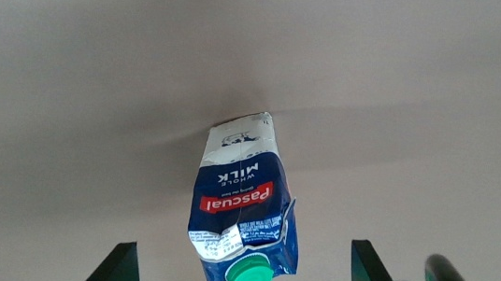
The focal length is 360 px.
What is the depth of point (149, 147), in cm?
43.3
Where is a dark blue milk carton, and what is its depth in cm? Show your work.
Position in the image: (242, 218)
Edges: (189, 222), (289, 194)
Size in the image = sqrt((289 - 189)^2 + (222 - 194)^2) = 104 px
Actual size ≈ 7.5 cm
Distance = focal length * actual size / size in the image = 360 * 7.5 / 104 = 26.0 cm
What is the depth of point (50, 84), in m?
0.395
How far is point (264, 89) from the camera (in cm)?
41.0
